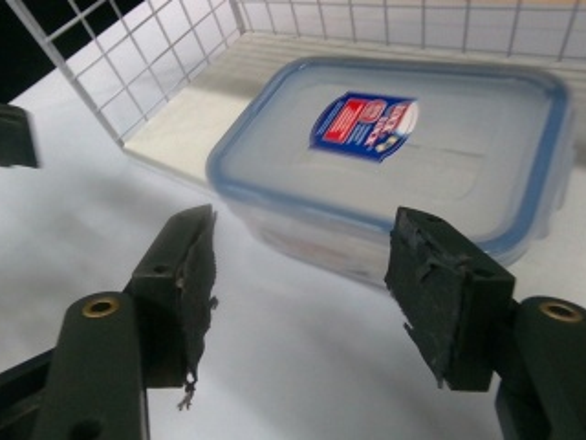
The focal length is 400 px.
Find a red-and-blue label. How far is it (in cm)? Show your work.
Pixel: (365, 125)
Opposite edges: (322, 115), (410, 133)
Span in pixels = √((410 − 322)² + (133 − 115)²) = 90 px
Real span ≈ 3.7 cm
Depth = focal length × real span ÷ span in pixels = 400 × 3.7 ÷ 90 = 16.4 cm
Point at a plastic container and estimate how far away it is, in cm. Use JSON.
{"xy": [473, 164], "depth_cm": 13.0}
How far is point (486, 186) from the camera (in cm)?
12.4
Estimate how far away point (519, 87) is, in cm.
14.6
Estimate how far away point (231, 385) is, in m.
0.17
